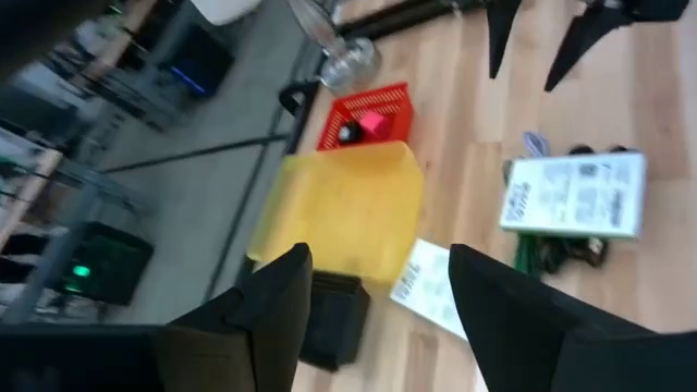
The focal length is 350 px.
I'd like the distance from the camera to the spot at (34, 316).
Answer: about 224 centimetres
Estimate the camera's range to the spot at (679, 285).
Answer: about 31 centimetres
How far does the camera sit from the spot at (321, 70)?
Answer: about 78 centimetres
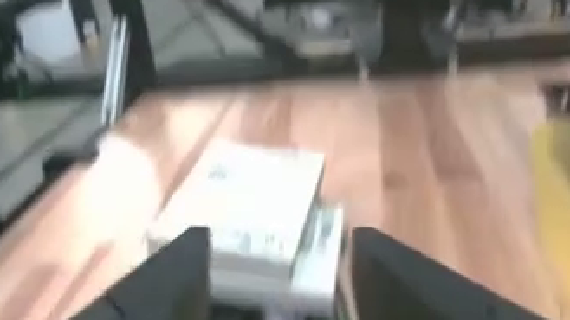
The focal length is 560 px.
I'd like the distance from the camera to the spot at (506, 251).
Answer: about 38 centimetres
Estimate the camera's range to the spot at (19, 63).
Answer: about 82 centimetres
How far does the camera sit from the spot at (373, 253)?
Answer: about 9 centimetres
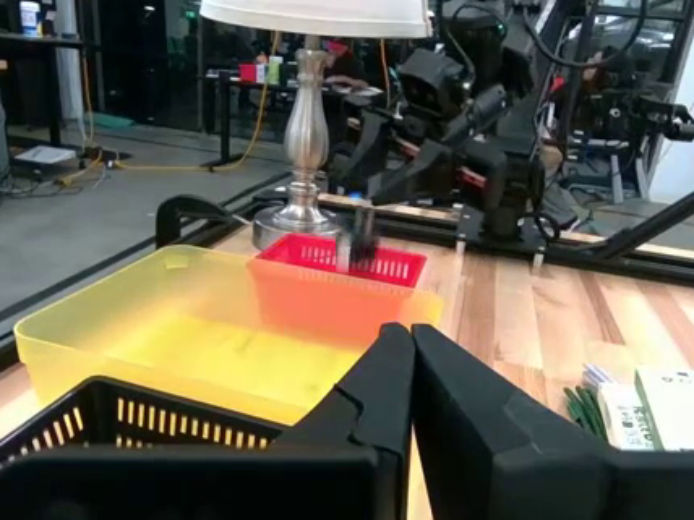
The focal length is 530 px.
I'd like the distance from the camera to the spot at (4, 290).
Answer: about 231 centimetres
Estimate the camera's range to the spot at (417, 15).
Answer: about 56 centimetres
How far does the camera sit from the spot at (213, 294)?
Answer: about 49 centimetres
